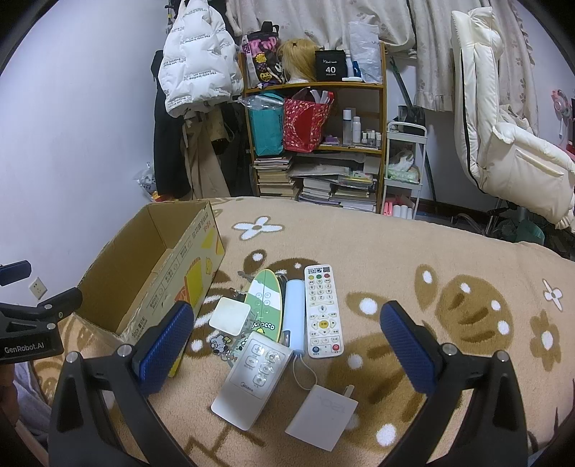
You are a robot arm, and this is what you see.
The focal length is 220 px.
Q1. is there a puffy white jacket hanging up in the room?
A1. yes, there is

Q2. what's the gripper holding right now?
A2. nothing, it's empty

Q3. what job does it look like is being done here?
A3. it looks like small items on the bed are being sorted or picked up, maybe to go in the open box.

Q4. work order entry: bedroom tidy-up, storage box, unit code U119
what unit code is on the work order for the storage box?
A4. the unit code is U119.

Q5. In this picture, how far from the camera is the pale blue tube at (293, 312)? Answer in meters. Number only.
A5. 0.264

Q6. From where this photo was taken, how far away is the flower-patterned blanket at (413, 258)? Answer in meters. Number only.
A6. 0.340

Q7. Give me the width of the long white remote at (323, 310), please. Answer in meters. Number only.
A7. 0.042

